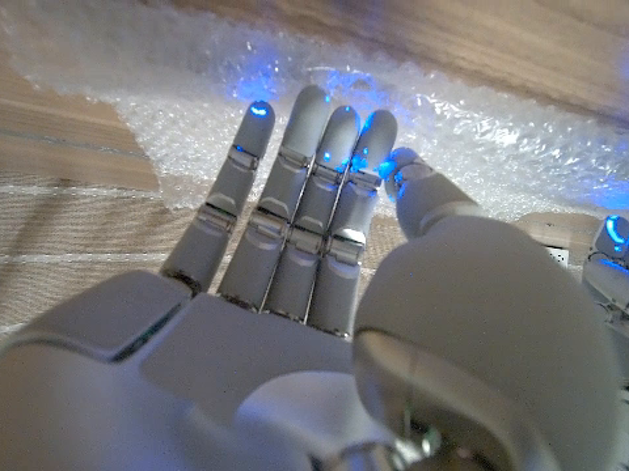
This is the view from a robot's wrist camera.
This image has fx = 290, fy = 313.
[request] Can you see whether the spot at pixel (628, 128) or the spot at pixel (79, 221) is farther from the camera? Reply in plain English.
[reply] Ranking the spot at pixel (628, 128) and the spot at pixel (79, 221) by depth, the farther comes out as the spot at pixel (79, 221).
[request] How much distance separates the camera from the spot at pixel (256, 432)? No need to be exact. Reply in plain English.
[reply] From the viewpoint of this photo, the spot at pixel (256, 432) is 5 cm away.
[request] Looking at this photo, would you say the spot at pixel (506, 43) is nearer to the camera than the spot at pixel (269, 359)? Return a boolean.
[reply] false
